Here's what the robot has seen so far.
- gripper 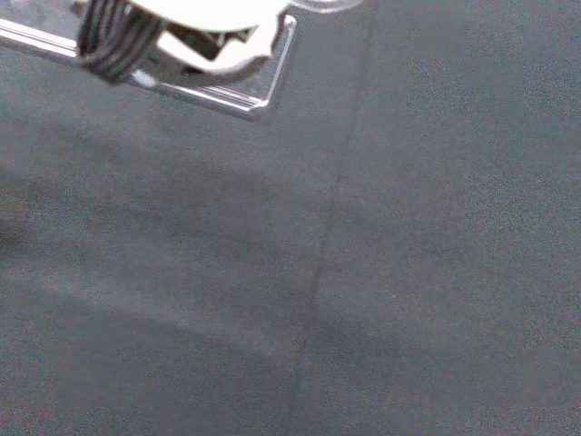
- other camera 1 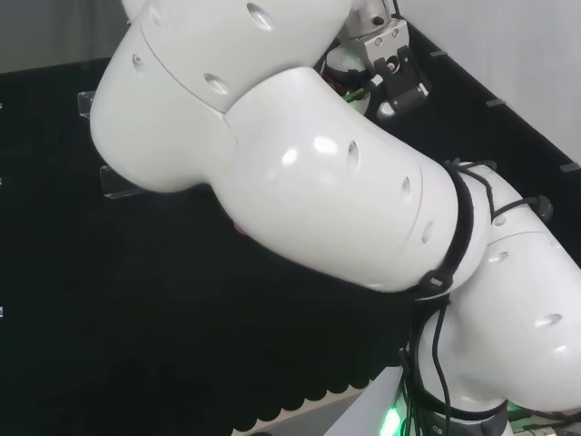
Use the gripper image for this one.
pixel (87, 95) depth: 0.36 metres
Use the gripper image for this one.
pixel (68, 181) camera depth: 0.32 metres
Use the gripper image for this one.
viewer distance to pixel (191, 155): 0.35 metres
